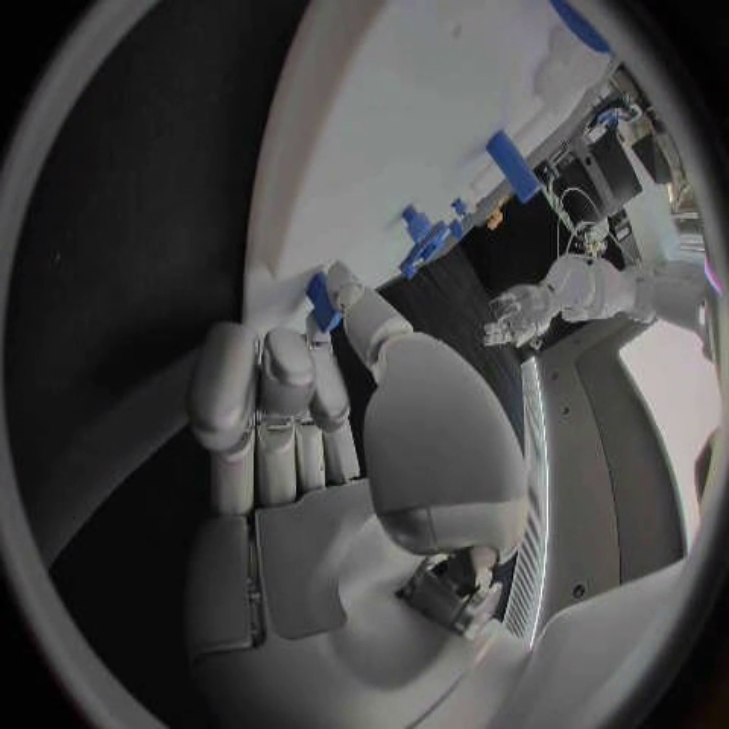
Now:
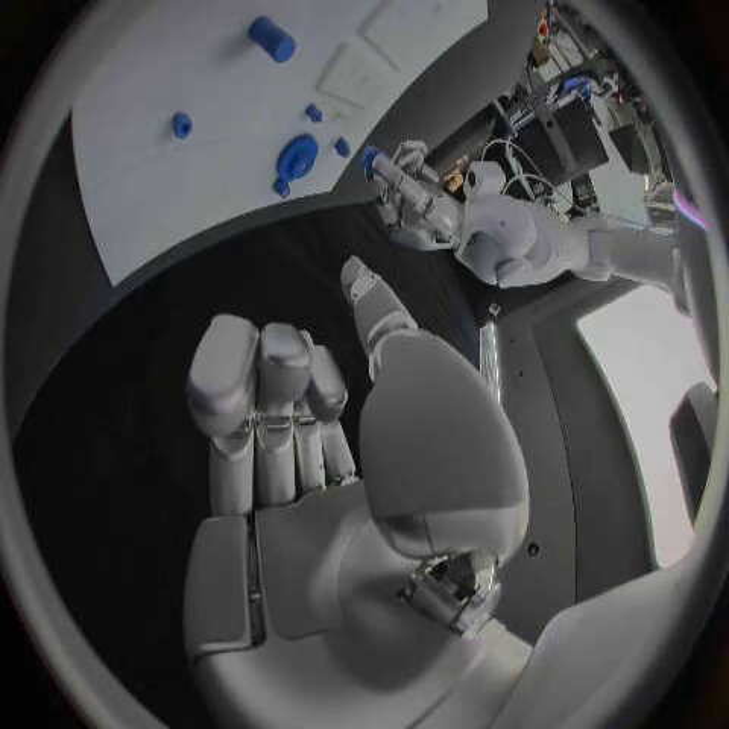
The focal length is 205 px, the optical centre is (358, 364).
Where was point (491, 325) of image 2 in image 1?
[533, 360]
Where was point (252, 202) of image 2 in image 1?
[377, 282]
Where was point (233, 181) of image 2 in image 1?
[377, 267]
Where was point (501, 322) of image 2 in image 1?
[543, 356]
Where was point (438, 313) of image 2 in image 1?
[484, 353]
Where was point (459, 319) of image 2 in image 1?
[503, 357]
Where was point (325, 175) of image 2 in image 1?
hidden
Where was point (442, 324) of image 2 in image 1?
[489, 364]
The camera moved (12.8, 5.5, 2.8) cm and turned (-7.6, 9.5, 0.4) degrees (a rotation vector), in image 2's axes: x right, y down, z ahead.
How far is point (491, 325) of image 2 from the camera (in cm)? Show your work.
In image 1: (533, 360)
Lens distortion: too large to triangulate
Depth ≈ 249.7 cm
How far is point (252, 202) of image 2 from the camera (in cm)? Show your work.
In image 1: (377, 282)
Lens distortion: too large to triangulate
Depth ≈ 22.8 cm
